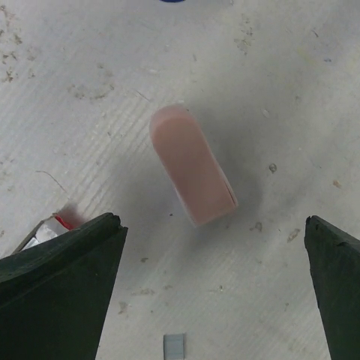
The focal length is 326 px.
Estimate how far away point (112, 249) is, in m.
0.135
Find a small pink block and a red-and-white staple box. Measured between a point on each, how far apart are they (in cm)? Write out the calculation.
Small pink block: pixel (192, 165), depth ~ 14.7 cm
Red-and-white staple box: pixel (53, 227), depth ~ 16.7 cm
Difference across the image ~ 8.0 cm
Depth difference = 16.7 - 14.7 = 2.0 cm
Straight-line distance = sqrt(difference across the image**2 + depth difference**2) = sqrt(8.0**2 + 2.0**2) = 8.2 cm
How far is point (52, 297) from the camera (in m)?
0.089
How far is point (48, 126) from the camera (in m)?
0.176
